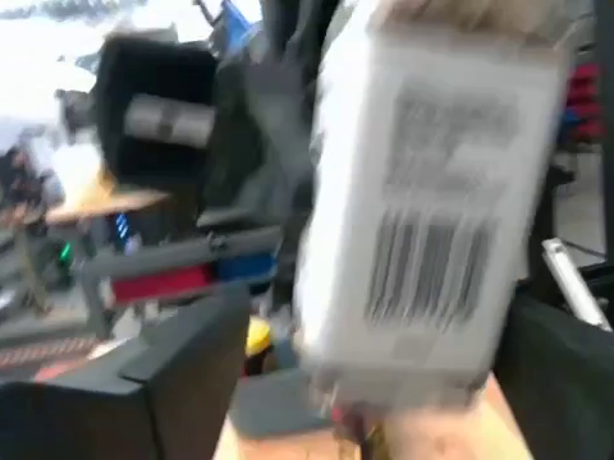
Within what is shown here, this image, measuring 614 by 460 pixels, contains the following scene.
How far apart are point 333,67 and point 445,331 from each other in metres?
0.056

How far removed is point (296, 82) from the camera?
0.468ft

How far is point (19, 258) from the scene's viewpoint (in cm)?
419.5

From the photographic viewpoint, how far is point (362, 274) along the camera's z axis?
0.256 ft

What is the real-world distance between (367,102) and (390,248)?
0.086ft

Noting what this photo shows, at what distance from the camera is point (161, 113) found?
0.535 ft

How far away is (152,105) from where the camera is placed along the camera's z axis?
16.2 cm

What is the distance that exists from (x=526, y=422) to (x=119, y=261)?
2364 mm

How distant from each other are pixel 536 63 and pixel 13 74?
5.262 m

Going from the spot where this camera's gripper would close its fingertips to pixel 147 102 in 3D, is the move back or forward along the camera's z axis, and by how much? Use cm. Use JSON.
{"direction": "forward", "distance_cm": 5.2}

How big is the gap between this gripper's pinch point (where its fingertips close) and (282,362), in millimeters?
418

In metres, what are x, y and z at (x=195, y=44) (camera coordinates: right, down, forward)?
(-0.043, -0.072, 0.162)

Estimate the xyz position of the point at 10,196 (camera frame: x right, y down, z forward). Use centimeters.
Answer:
(-289.1, -33.1, 414.3)

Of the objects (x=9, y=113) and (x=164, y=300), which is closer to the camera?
(x=164, y=300)

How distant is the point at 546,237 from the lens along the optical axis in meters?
0.598

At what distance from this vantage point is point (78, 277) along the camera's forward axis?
2.222 meters

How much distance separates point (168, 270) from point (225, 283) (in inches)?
12.30

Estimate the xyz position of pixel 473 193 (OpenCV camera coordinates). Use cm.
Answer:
(3.0, -0.7, 7.4)

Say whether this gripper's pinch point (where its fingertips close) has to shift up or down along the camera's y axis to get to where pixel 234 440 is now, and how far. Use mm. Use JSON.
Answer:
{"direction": "down", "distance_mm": 213}

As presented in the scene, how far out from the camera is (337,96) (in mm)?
75

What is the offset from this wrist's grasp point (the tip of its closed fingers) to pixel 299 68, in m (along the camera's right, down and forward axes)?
(-0.017, -0.077, 0.038)

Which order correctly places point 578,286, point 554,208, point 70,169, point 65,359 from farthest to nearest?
point 65,359 > point 70,169 > point 554,208 > point 578,286

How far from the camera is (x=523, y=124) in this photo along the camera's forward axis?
71mm

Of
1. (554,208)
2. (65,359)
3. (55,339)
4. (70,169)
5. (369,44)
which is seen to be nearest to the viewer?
(369,44)

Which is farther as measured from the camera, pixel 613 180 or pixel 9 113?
pixel 9 113

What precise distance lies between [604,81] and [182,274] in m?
2.452

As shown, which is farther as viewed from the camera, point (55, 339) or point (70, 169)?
point (55, 339)
